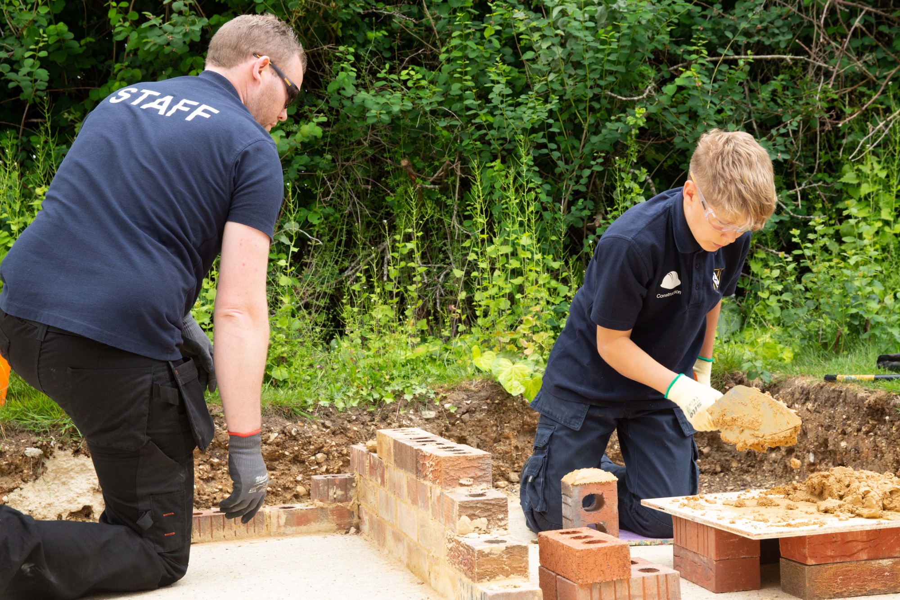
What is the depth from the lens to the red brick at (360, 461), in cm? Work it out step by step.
Opposite edges: (360, 443), (361, 475)
Actual size across the line of sight ~ 13.1 cm
Size in the image = sqrt((361 - 360)**2 + (475 - 443)**2) = 32 px
Focal length ~ 740 px
Distance from the camera = focal length * actual size / size in the image = 740 * 13.1 / 32 = 302.9 cm
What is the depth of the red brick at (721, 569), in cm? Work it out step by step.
Opposite edges: (672, 565), (760, 578)
Actual size across the line of sight ~ 27.8 cm
Size in the image = sqrt((760 - 672)**2 + (578 - 565)**2) = 89 px
Distance from the camera = focal length * actual size / size in the image = 740 * 27.8 / 89 = 231.1 cm
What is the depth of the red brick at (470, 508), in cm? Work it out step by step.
Opposite edges: (433, 512), (507, 508)
Actual size across the line of sight ~ 21.4 cm
Size in the image = sqrt((507 - 433)**2 + (512 - 508)**2) = 74 px
Distance from the camera = focal length * actual size / size in the image = 740 * 21.4 / 74 = 214.0 cm
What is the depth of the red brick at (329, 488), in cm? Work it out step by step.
Opposite edges: (310, 488), (354, 488)
Actual size across the line of sight ~ 18.5 cm
Size in the image = 354 - 310 = 44 px
Distance from the camera = focal length * actual size / size in the image = 740 * 18.5 / 44 = 311.1 cm
